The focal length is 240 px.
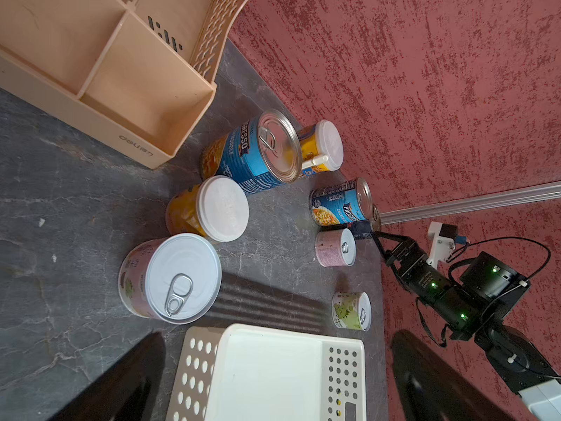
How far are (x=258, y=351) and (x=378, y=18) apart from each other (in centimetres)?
52.8

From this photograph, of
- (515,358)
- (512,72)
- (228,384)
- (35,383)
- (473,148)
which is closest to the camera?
(35,383)

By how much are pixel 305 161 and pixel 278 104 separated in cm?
23.8

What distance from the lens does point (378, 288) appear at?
80.1cm

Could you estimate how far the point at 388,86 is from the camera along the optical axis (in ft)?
1.620

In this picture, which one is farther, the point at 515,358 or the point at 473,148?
the point at 473,148

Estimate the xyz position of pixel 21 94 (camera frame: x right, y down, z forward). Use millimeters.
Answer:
(-207, -87, 186)

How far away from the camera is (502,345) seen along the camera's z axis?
0.343 metres

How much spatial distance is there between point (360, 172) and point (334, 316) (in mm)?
428

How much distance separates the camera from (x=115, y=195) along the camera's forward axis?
0.236 m

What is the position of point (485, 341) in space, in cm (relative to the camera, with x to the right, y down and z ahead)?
(30.8, 18.5, 36.1)

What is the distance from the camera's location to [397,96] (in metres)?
0.511

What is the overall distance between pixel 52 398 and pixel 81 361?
0.082 feet

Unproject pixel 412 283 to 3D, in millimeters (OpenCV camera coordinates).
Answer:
(249, 128, 449)

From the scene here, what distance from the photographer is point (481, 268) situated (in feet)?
1.251

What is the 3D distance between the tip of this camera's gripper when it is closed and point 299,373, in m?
0.379

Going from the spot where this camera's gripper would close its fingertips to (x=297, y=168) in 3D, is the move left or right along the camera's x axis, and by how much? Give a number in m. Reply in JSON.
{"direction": "right", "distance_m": 0.022}

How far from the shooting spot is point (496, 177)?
2.301 ft

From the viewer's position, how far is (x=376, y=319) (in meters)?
0.739

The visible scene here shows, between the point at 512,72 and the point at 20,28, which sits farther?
the point at 512,72

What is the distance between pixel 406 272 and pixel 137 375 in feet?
1.558

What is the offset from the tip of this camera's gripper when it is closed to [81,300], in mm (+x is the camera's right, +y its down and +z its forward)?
(-171, 23, 107)

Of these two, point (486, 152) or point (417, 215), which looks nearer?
point (486, 152)

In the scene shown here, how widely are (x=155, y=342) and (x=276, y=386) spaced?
34.4 cm

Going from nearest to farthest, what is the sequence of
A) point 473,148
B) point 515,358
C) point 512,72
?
1. point 515,358
2. point 512,72
3. point 473,148

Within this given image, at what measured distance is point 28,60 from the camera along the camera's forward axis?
0.178 m

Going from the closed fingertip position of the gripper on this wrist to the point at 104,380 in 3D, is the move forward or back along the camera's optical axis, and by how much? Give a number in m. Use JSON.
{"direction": "back", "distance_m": 0.027}
